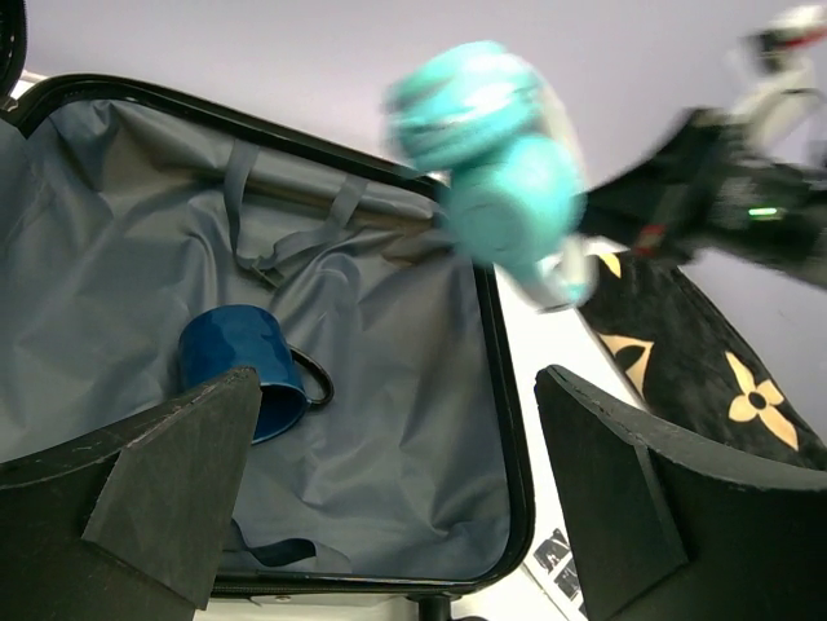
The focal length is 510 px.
(1) How deep is the mug relative to the fingertips, in the gripper's pointing direction? Reply in plain English.
Solution: I'd say 15.6 centimeters.
(2) In image terms, is the mug left of the end effector?
Solution: Yes.
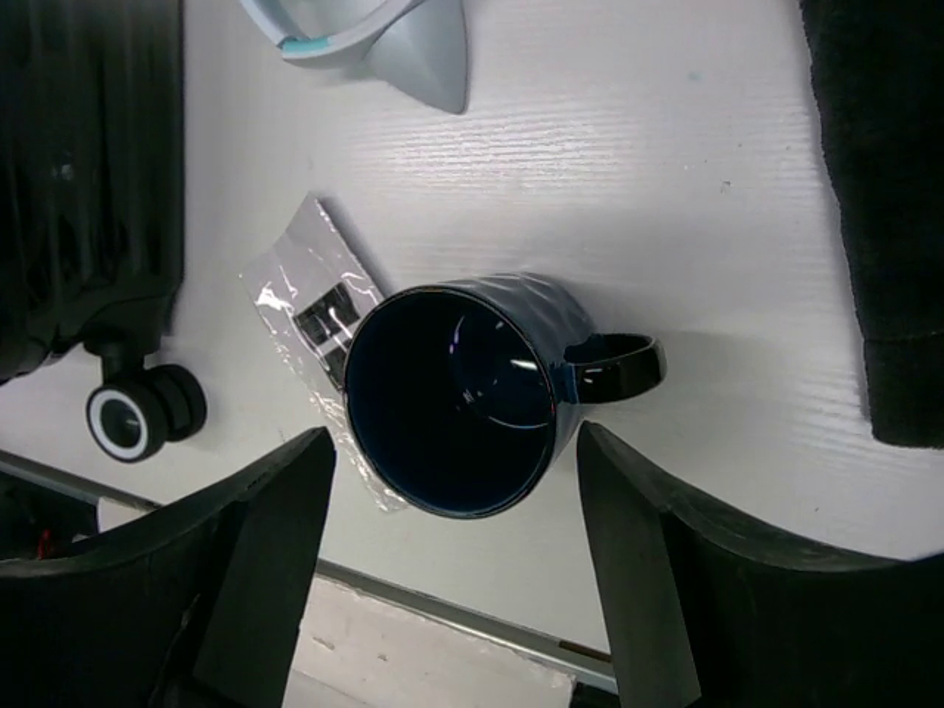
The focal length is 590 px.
(3) How deep is the wheel at pixel (126, 416) relative to the fingertips, in the gripper's pointing direction? Reply in plain English.
Solution: I'd say 12.6 centimeters.
(4) In image terms, is the wheel at pixel (126, 416) left of the end effector?
Solution: Yes.
